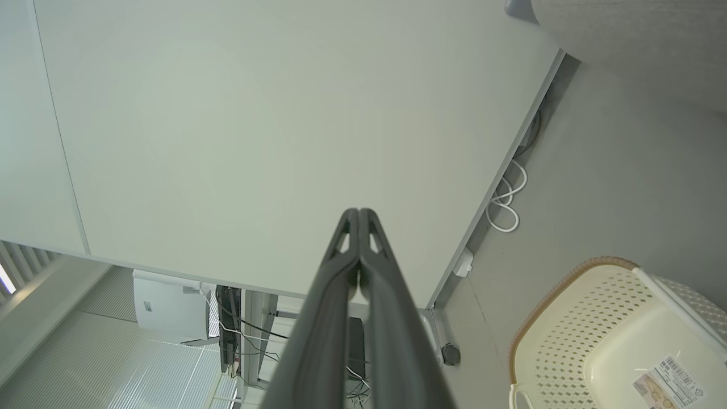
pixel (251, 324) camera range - 46.7 inches.
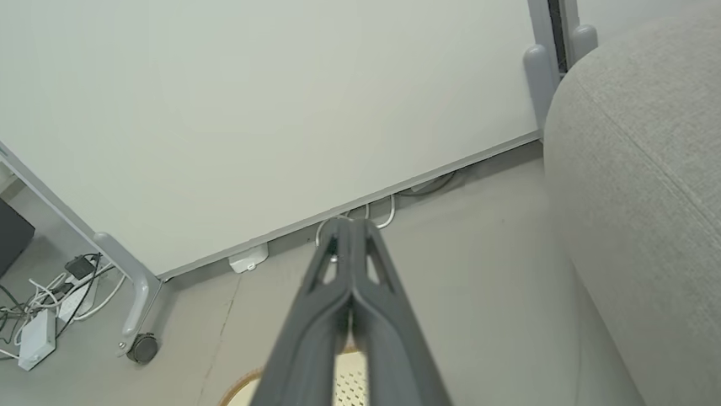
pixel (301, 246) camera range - 38.2 inches.
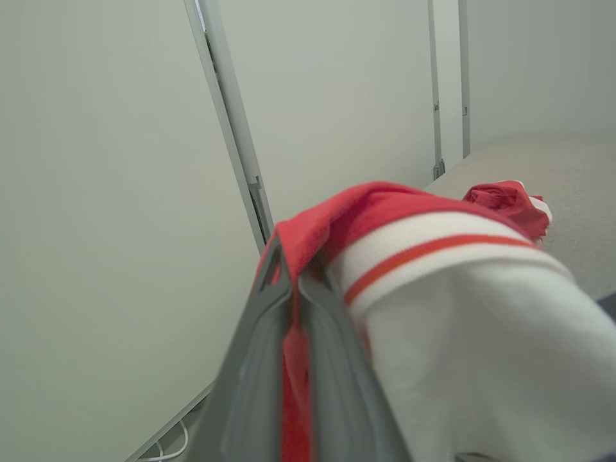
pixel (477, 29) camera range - 44.0 inches.
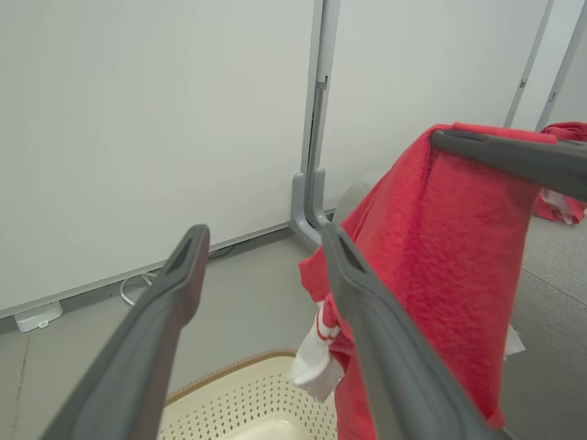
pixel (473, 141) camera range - 6.5 inches.
